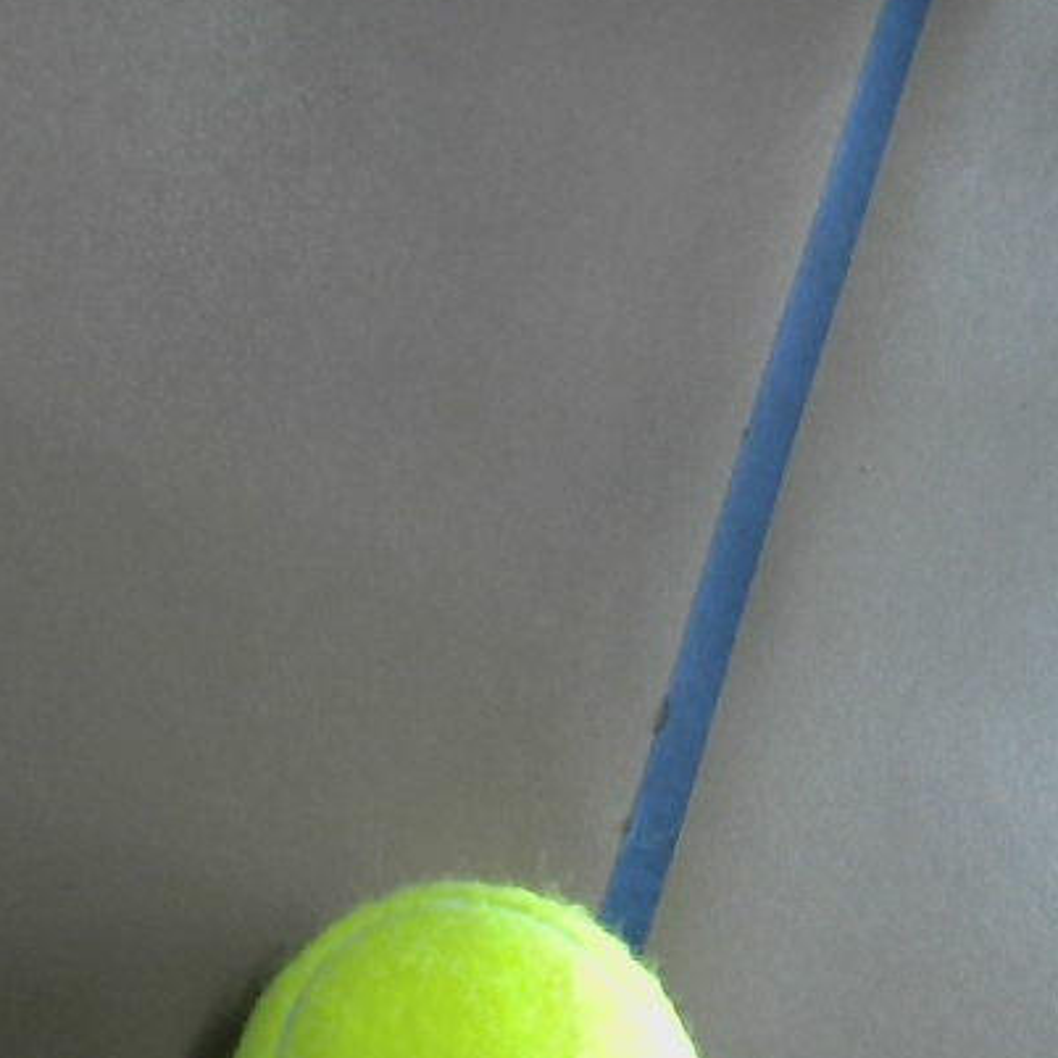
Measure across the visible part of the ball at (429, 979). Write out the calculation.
Physical size ≈ 5.0 cm
Edge pixels: (277, 979), (654, 979)
Size in pixels = 654 - 277 = 377 px
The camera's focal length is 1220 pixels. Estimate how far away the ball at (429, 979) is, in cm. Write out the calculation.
Depth = focal length × physical size / size in pixels = 1220 × 5.0 / 377 = 16.2 cm
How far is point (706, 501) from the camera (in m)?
0.230
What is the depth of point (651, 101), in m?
0.236
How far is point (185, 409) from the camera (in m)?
0.205
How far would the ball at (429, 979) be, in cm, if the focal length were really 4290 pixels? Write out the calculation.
Depth = focal length × physical size / size in pixels = 4290 × 5.0 / 377 = 56.9 cm
